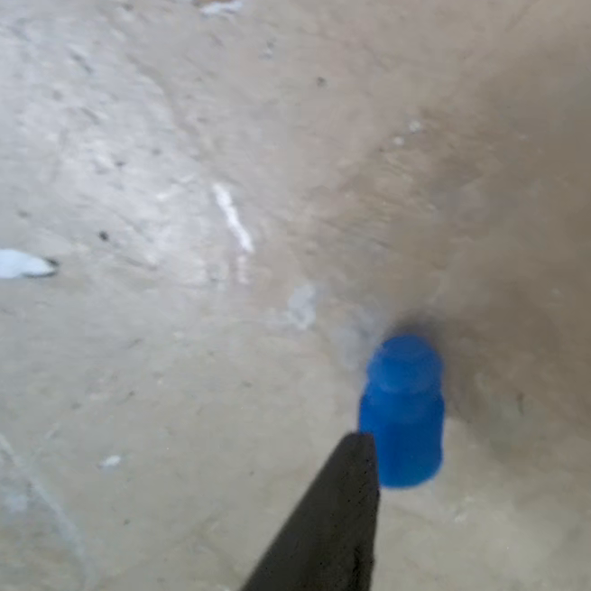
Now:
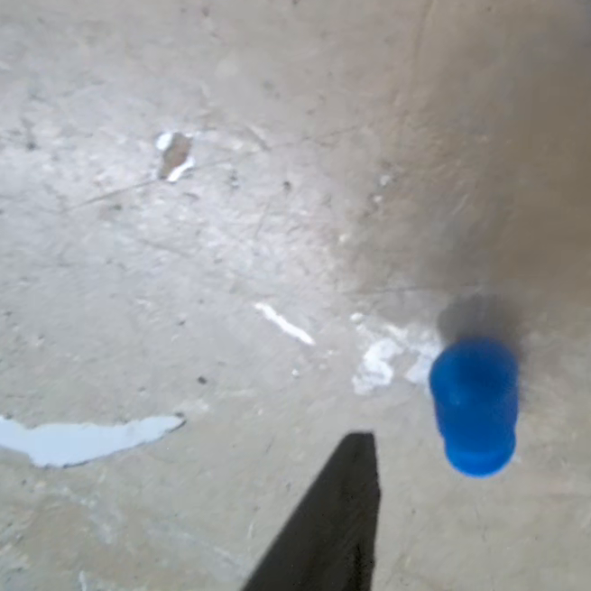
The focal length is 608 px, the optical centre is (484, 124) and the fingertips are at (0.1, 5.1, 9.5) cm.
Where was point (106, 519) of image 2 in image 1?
out of view
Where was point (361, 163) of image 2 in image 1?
[403, 99]
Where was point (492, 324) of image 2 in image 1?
[434, 314]
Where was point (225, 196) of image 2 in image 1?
[250, 58]
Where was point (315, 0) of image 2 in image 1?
out of view
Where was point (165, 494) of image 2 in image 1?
out of view
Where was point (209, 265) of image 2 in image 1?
[190, 119]
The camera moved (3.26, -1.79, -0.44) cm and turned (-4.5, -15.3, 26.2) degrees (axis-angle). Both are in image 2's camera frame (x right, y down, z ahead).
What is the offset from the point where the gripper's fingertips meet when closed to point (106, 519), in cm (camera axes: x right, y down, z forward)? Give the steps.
Match in image 1: out of view, so can't triangulate
Depth ~ 12.8 cm
Right of the camera ~ -8.0 cm
Down from the camera ~ 7.8 cm
Offset = (right, down, depth) - fingertips = (-8.0, 7.8, 12.8) - (0.1, 5.1, 9.5) = (-8.1, 2.7, 3.3) cm
If I closed now, would that point be between the fingertips? no
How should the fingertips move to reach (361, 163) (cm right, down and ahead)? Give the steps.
Match in image 1: (403, 99)
Lens distortion: small
Corrected for the turn = (403, 99) rotated by (4.5, 15.3, -26.2) degrees = (547, 54)
Parallax in x = 547 - 361 = 186 px
Pixels from centre = 547 - 484 = 63 px
Depth = (focal length * move right - pixels from centre * move ahead) / parallax = (608 * 3.26 - 63 * (-0.44)) / 186 = (1982.08 - (-27.72)) / 186 = 2009.8 / 186 = 10.8 cm
Right of the camera = (x - centre x) * depth / focal length = (361 - 484) * 10.8 / 608 = -2.2 cm
Down from the camera = (y - centre y) * depth / focal length = (163 - 124) * 10.8 / 608 = 0.7 cm
Offset = (right, down, depth) - fingertips = (-2.2, 0.7, 10.8) - (0.1, 5.1, 9.5) = (-2.3, -4.4, 1.3) cm
If I closed now, would that point be between the fingertips? no
